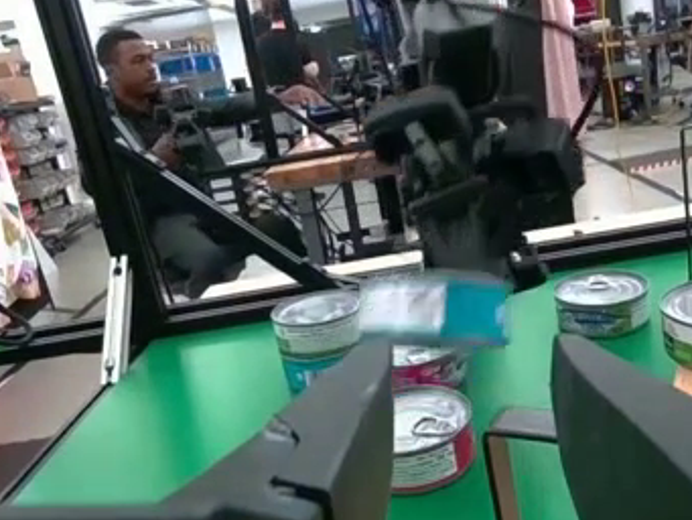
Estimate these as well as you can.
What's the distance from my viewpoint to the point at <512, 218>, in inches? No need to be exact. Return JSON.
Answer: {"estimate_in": 17}
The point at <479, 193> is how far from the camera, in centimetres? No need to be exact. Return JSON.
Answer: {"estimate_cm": 42}
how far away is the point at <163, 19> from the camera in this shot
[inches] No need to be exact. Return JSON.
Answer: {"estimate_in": 184}
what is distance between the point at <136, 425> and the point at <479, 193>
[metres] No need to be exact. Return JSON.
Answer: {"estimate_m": 0.38}
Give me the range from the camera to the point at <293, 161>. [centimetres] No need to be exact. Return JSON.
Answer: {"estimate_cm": 242}
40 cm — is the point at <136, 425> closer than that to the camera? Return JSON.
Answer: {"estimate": false}
